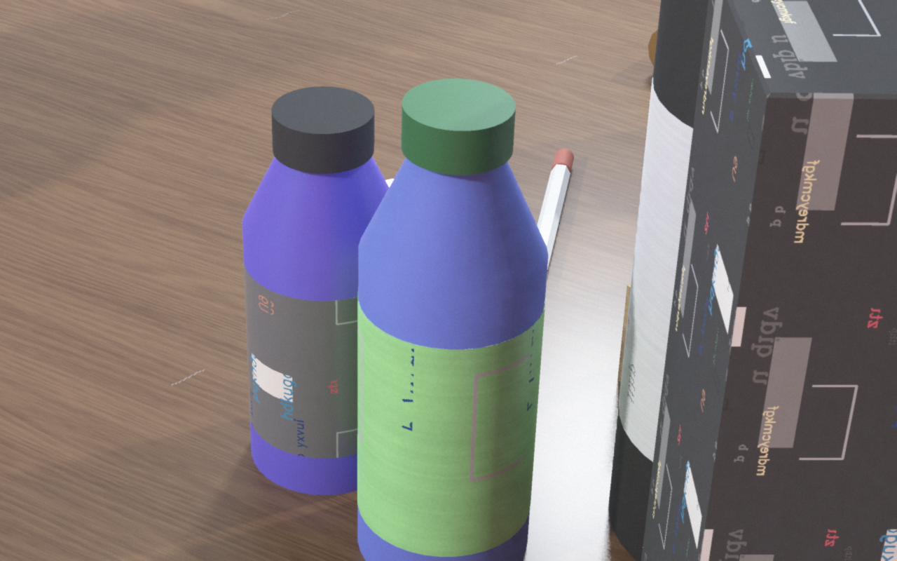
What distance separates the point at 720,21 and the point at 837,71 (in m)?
0.045

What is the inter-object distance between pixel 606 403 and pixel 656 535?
12.5 cm

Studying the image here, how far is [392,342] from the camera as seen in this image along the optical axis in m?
0.475

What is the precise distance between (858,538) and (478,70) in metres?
0.439

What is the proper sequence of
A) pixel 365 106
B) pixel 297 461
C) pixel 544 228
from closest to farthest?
pixel 365 106 → pixel 297 461 → pixel 544 228

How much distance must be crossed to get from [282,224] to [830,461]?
184mm

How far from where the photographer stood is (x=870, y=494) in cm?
40.7

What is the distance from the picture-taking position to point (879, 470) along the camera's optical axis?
403 millimetres

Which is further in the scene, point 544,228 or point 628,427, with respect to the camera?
point 544,228

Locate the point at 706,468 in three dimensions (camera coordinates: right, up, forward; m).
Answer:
(0.061, -0.044, 0.410)

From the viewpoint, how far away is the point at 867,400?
392 mm

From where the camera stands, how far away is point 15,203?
0.700 meters

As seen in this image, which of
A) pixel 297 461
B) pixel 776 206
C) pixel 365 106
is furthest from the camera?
pixel 297 461

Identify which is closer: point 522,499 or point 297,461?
point 522,499

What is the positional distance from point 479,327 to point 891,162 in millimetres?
142

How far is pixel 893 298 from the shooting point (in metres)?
0.377

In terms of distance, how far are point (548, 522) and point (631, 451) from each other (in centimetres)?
4.4

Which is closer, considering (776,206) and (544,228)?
(776,206)

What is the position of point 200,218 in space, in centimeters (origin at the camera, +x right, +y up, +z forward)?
(-9.9, 2.5, 69.5)

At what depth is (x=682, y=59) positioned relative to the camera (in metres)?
0.446

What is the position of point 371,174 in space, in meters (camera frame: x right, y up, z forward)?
(-0.023, 0.031, 0.513)

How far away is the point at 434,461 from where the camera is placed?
0.491m

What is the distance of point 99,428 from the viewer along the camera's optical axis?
1.904 feet
